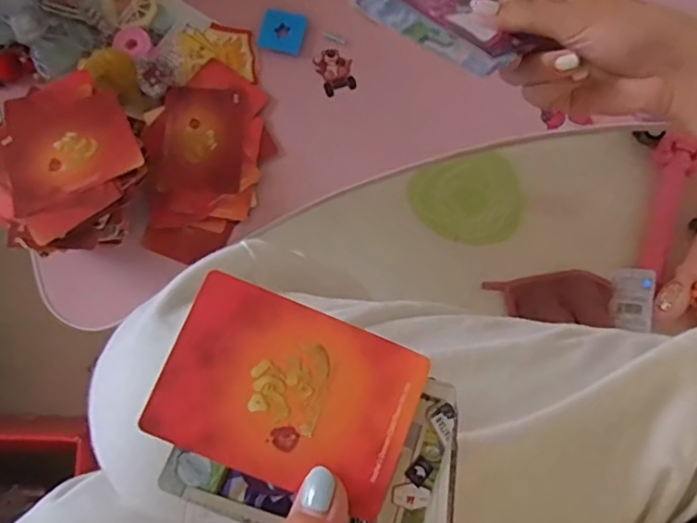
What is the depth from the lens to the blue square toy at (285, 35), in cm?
48.2
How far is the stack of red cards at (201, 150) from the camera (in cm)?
45.3
